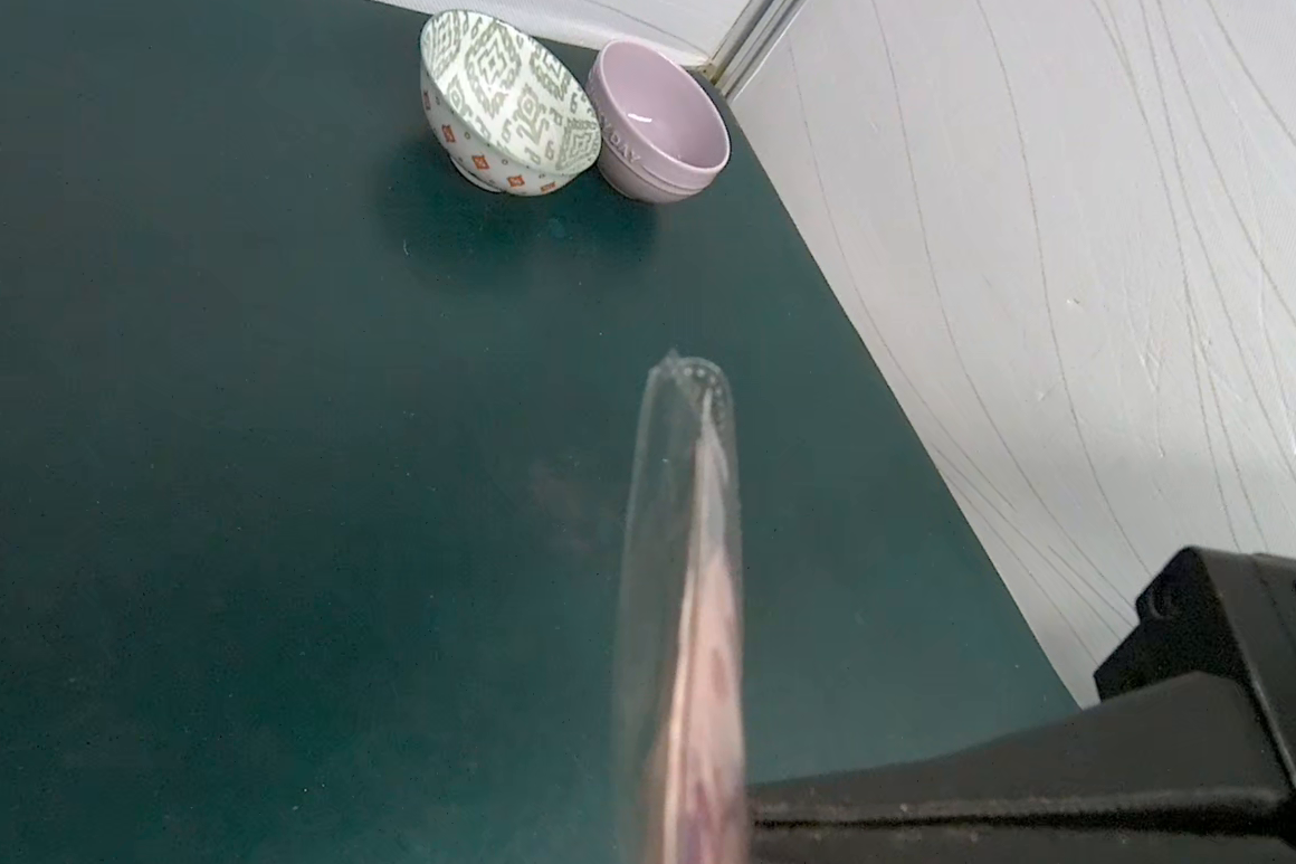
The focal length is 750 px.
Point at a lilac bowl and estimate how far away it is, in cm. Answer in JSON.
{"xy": [680, 155], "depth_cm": 57.9}
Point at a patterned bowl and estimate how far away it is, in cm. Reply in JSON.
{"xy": [510, 113], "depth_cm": 46.9}
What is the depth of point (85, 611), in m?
0.274
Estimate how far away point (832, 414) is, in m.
0.626
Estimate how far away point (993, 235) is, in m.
0.671
